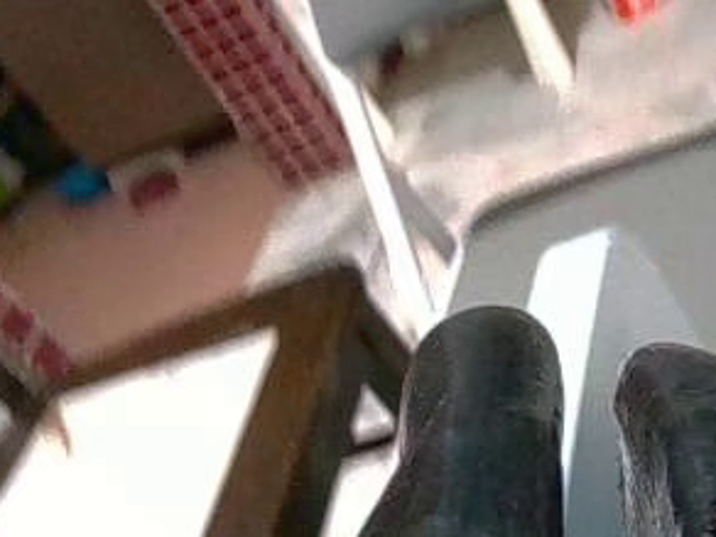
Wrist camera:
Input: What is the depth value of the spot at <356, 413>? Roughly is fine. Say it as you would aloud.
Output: Seven hundred eighty-four millimetres.
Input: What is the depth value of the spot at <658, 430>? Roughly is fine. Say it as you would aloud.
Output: Seventy-seven millimetres.
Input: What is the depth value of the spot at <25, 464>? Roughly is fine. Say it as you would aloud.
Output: Nine hundred fifteen millimetres.
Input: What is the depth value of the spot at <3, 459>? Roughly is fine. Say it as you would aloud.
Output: Nine hundred forty-six millimetres.
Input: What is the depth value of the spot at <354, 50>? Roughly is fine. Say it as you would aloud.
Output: Seven hundred eighty-five millimetres.
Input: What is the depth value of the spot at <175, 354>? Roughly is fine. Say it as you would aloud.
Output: Nine hundred thirteen millimetres.
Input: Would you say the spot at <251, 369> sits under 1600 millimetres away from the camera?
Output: Yes.
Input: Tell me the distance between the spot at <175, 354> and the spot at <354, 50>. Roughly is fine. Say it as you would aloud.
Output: Three hundred eighteen millimetres.
